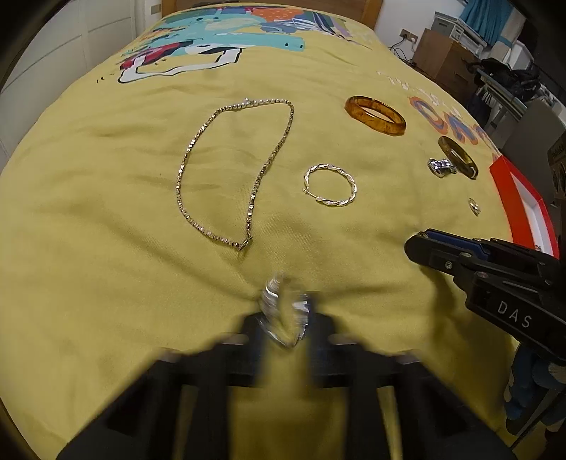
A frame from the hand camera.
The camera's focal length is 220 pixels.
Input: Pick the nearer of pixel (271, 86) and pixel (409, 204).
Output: pixel (409, 204)
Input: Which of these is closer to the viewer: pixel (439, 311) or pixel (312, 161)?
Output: pixel (439, 311)
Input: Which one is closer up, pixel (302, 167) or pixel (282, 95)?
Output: pixel (302, 167)
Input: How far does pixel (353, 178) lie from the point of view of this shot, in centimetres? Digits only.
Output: 15.4
